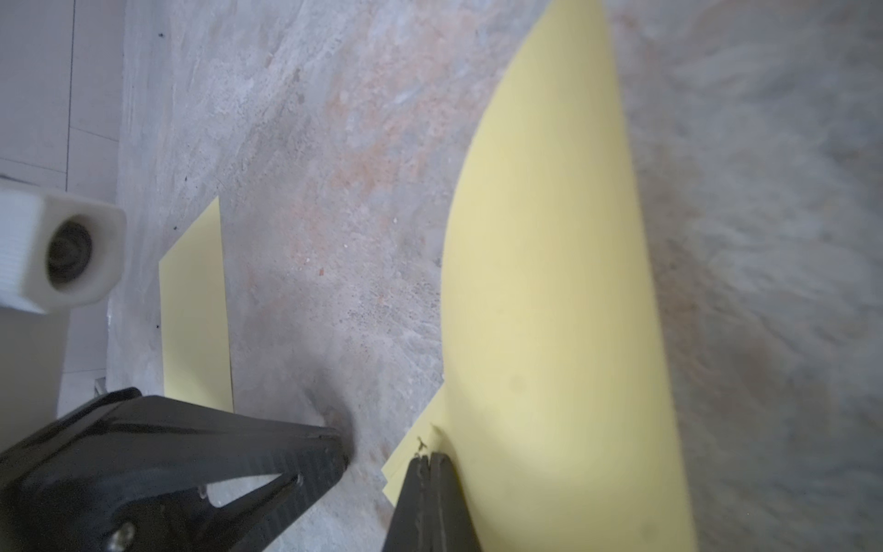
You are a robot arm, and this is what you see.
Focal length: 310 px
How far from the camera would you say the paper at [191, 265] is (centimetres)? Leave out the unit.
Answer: 24.5
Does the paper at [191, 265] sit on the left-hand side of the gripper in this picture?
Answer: yep
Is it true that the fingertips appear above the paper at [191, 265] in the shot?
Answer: nope
